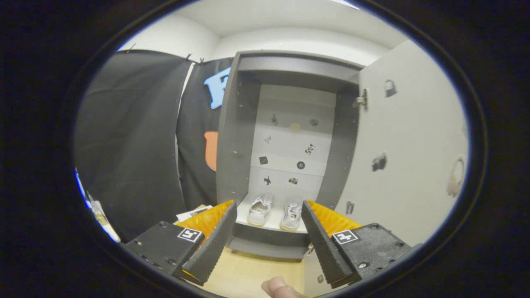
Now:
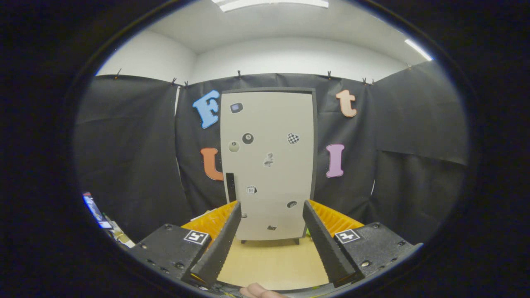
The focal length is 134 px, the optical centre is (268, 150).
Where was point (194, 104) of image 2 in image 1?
[206, 81]
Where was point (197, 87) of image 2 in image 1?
[213, 65]
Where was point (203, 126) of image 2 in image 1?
[212, 106]
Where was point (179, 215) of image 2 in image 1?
[169, 203]
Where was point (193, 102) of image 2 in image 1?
[206, 79]
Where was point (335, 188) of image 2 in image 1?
hidden
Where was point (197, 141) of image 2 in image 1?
[202, 122]
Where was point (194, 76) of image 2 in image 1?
[213, 55]
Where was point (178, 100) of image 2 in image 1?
[189, 76]
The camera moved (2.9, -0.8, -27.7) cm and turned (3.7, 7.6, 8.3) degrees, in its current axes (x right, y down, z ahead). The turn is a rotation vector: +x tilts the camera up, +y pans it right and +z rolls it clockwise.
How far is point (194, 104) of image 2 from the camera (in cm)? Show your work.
Same point in image 1: (206, 81)
Lens distortion: too large to triangulate
Depth ≈ 105.0 cm
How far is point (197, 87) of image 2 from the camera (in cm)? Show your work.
Same point in image 1: (213, 65)
Lens distortion: too large to triangulate
Depth ≈ 104.3 cm
